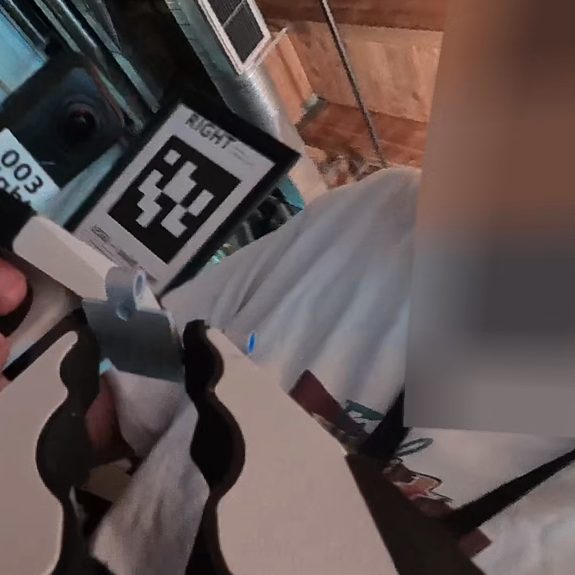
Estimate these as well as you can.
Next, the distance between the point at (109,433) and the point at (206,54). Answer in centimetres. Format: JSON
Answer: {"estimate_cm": 435.3}
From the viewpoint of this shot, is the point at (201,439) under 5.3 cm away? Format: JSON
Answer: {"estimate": false}
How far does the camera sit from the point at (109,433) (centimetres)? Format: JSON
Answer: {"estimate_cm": 43.5}
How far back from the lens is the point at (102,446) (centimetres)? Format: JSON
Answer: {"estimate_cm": 43.3}
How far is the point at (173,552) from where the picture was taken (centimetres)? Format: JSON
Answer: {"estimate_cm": 33.3}
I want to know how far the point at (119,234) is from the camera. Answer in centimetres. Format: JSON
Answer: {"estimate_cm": 81.8}
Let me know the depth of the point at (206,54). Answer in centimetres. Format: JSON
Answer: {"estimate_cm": 439.2}
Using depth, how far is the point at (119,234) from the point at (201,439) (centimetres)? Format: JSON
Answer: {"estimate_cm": 76.1}
